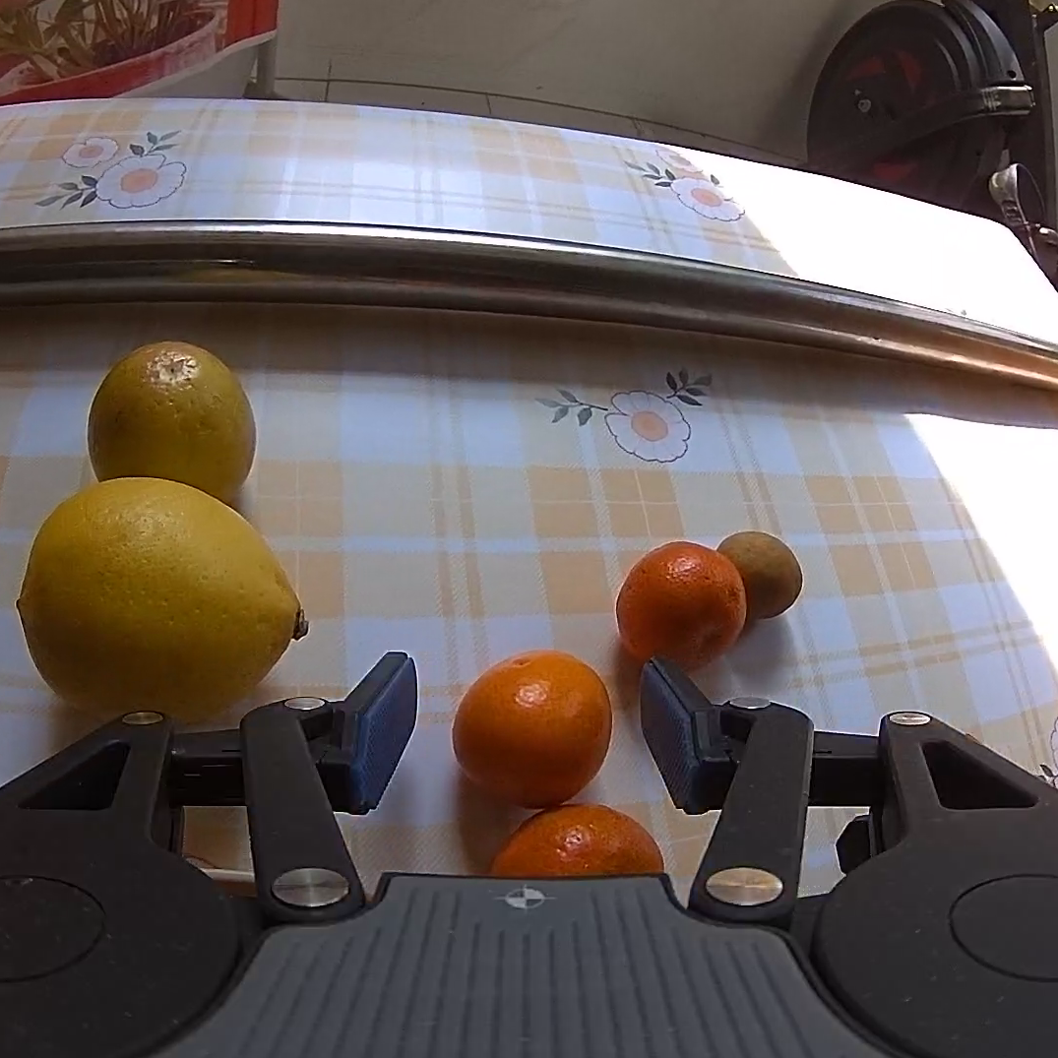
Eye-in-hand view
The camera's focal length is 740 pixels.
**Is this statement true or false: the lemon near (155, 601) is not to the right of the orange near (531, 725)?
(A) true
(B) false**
A

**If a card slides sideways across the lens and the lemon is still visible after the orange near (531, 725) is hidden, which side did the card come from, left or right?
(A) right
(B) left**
A

